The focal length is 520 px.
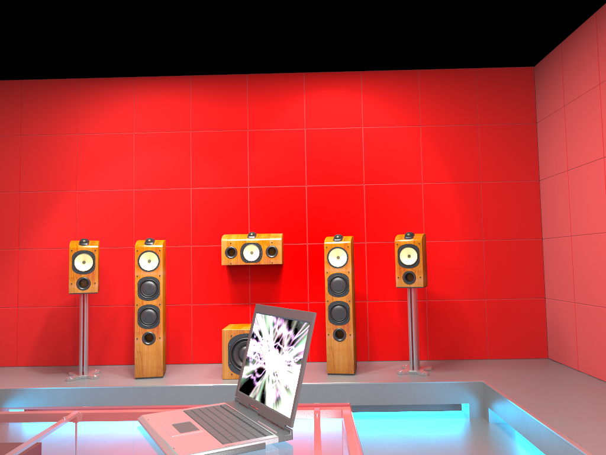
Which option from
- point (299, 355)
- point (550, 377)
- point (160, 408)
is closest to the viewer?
point (299, 355)

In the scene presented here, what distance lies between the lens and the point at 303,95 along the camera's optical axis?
458cm

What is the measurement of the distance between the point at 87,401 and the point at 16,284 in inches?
58.5

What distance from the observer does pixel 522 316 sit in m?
4.42

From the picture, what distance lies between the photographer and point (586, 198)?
3736 millimetres

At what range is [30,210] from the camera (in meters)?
4.57

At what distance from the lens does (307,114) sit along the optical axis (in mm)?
4574

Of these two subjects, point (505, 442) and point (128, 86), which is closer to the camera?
point (505, 442)

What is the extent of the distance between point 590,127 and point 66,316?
437cm

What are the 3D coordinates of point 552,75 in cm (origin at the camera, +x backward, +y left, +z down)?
(-422, -200, -122)

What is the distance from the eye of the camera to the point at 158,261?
13.1 ft

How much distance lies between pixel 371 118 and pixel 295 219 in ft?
3.61

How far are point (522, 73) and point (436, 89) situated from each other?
0.76 m

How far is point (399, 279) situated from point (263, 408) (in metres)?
2.76

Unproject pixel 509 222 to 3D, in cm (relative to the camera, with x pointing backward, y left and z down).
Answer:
(-448, -176, -4)

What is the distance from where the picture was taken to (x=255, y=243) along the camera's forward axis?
14.0 feet

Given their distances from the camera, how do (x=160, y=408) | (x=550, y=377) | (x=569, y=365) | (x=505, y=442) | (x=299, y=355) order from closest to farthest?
(x=299, y=355)
(x=160, y=408)
(x=505, y=442)
(x=550, y=377)
(x=569, y=365)

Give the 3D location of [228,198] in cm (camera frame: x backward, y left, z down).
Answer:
(-454, 64, -25)

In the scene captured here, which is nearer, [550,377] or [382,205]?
[550,377]

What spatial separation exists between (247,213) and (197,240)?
1.59 feet

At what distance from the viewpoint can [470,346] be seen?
4415 millimetres

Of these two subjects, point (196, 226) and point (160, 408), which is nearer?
point (160, 408)

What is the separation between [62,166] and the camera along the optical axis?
4584 millimetres
